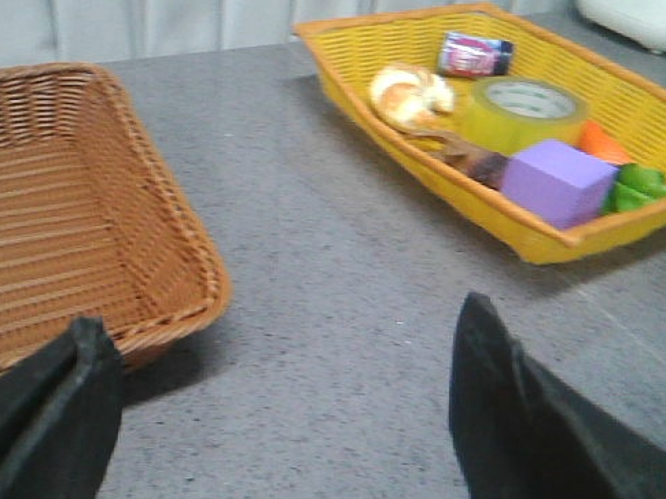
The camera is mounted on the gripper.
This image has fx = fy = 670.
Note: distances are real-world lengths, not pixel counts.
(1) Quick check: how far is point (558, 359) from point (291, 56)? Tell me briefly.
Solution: Around 20.0 inches.
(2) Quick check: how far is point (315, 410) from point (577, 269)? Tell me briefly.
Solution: Around 10.0 inches.
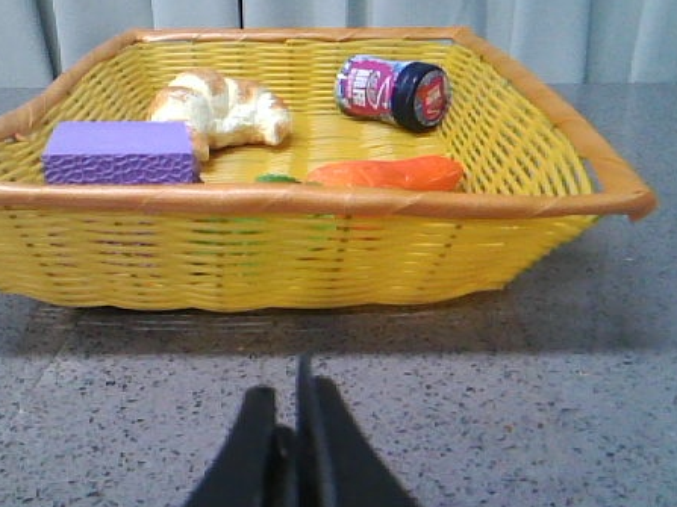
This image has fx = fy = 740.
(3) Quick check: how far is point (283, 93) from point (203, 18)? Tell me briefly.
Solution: Around 7.1 inches.
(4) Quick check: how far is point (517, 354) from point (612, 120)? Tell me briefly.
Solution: Around 15.3 inches.
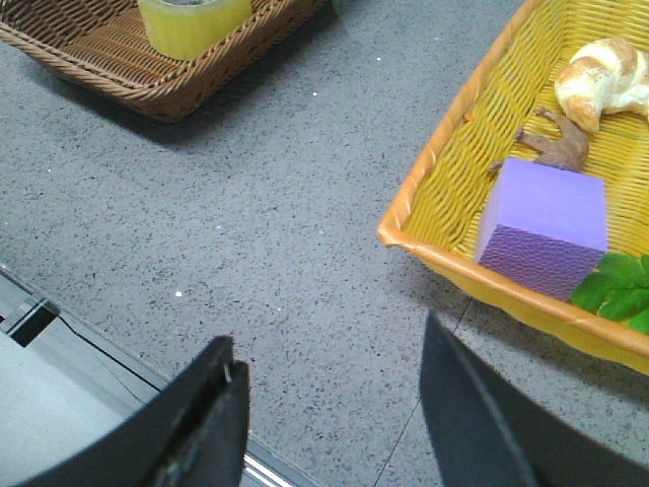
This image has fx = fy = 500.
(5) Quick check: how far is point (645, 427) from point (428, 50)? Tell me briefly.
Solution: Around 15.5 inches.
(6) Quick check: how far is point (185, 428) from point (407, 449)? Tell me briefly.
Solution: Around 9.5 inches.
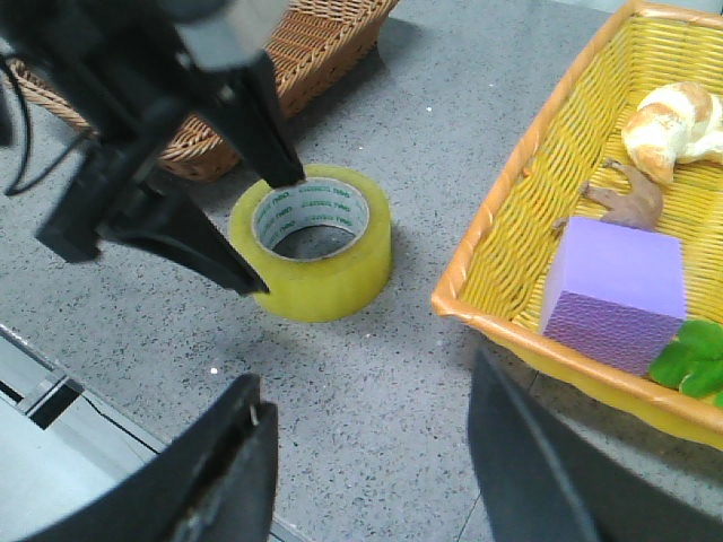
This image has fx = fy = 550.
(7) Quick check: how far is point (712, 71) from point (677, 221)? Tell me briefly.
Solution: Around 6.4 inches.
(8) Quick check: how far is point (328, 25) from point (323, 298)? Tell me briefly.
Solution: Around 15.4 inches.
